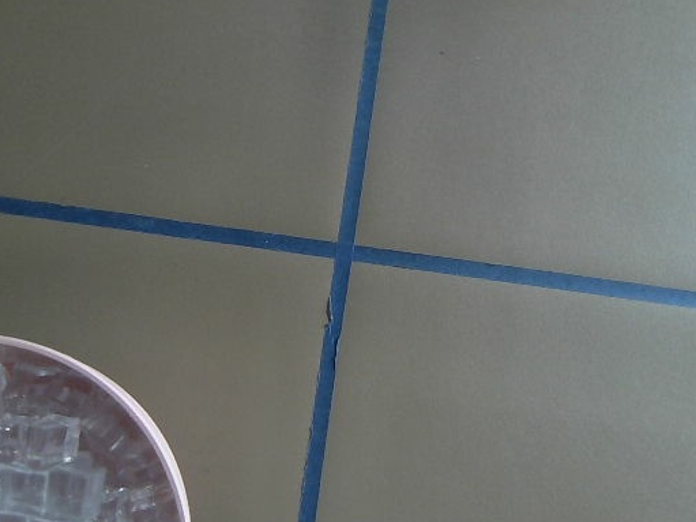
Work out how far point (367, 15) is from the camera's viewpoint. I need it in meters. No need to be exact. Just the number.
0.40
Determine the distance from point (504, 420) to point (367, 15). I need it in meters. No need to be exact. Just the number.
0.26
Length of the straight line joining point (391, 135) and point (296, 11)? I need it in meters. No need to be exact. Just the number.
0.10
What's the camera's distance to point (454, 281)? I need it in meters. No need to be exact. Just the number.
0.39
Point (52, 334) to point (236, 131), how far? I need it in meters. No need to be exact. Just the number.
0.16
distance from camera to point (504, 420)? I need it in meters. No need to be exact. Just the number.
0.38
